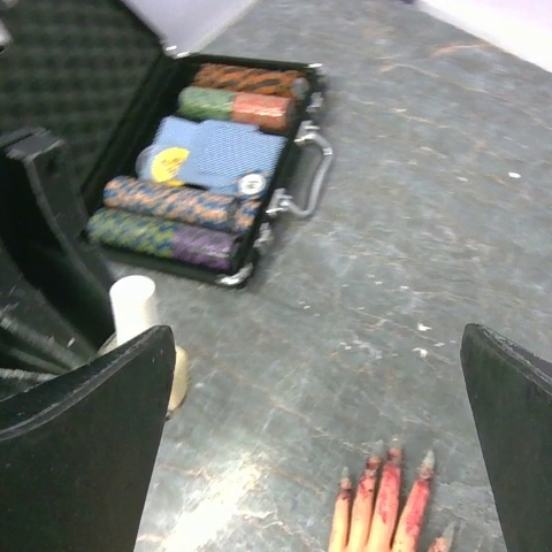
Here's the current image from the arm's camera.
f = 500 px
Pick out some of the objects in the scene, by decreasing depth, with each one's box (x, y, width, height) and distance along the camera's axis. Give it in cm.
yellow round chip: [151, 147, 38, 39]; 58.1 cm
orange red tapered stick: [328, 467, 24, 85]; 40.5 cm
white plastic cylinder: [109, 275, 52, 71]; 18.2 cm

